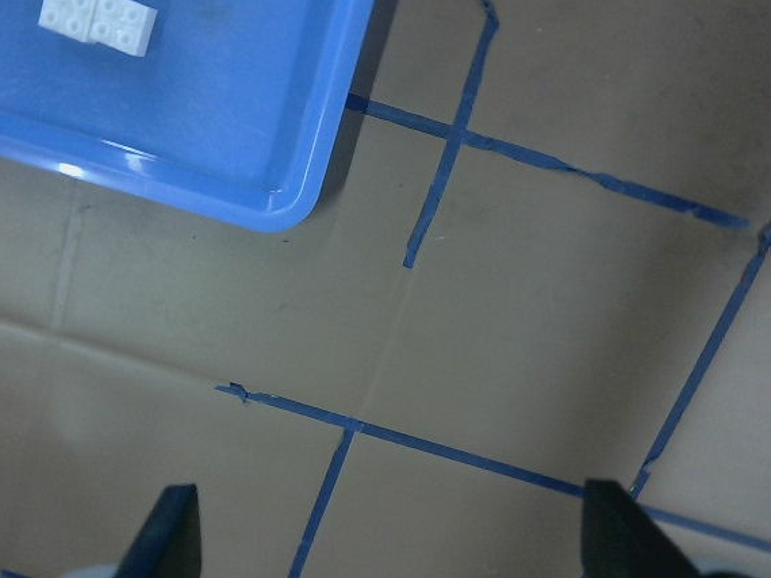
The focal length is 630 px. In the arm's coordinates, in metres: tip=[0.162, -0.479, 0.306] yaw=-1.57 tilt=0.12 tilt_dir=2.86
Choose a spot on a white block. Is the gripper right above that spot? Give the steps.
White block: pixel (123, 22)
Going straight down, the gripper lands at: (371, 253)
Error right in the picture ~ -0.157 m
Error up in the picture ~ 0.161 m
Picture right, in the arm's axes = (cos(yaw), sin(yaw)) = (cos(-1.57), sin(-1.57)) = (0.001, -1.000)
Picture up, in the arm's axes = (-sin(yaw), cos(yaw)) = (1.000, 0.001)
Move = error right * picture right + error up * picture up = -0.157 * (0.001, -1.000) + 0.161 * (1.000, 0.001) = (0.161, 0.157) m
Target = tip + move = (0.162, -0.479) + (0.161, 0.157) = (0.323, -0.322) m
Distance to move = sqrt(0.161**2 + 0.157**2) = 0.225 m
Lined up (within 0.02 m)? 0.225 >= 0.02, so no
